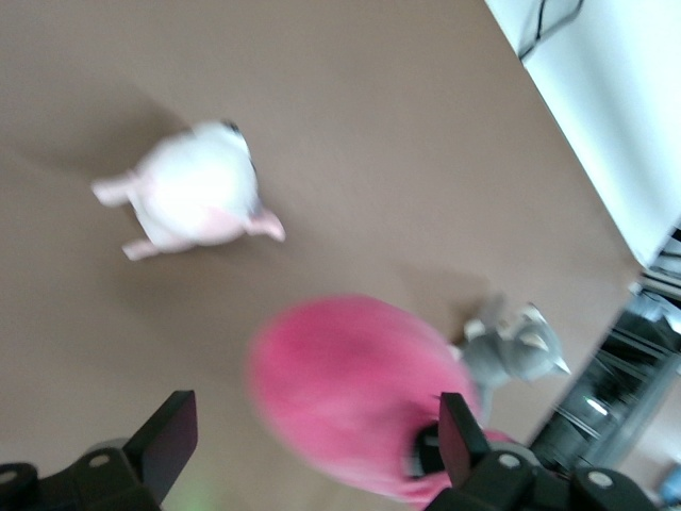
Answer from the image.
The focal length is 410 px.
Q: How much farther from the viewer is point <232, 430> than point <385, 49>? Measure in inches. Digits only.
A: 3.3
Q: What's the distance to point <434, 62> from the camera position? Measure in inches. Digits only.
A: 23.6
Q: Does point <60, 158> sit beyond the 12 in mark from the camera? (Y/N)
A: Y
Q: How far back from the lens is point <554, 328>? Measure in inches. Digits only.
A: 39.0
Q: How far is point <425, 432> from me, looking through this camera? Measure in inches. Digits only.
A: 7.6
Q: I'd like the distance from the camera to point <268, 376>. Measure in inches. Digits only.
A: 8.9
Q: Kindly provide the distance between point <60, 158> and point <268, 376>. Measure in inches. Digits only.
A: 14.4
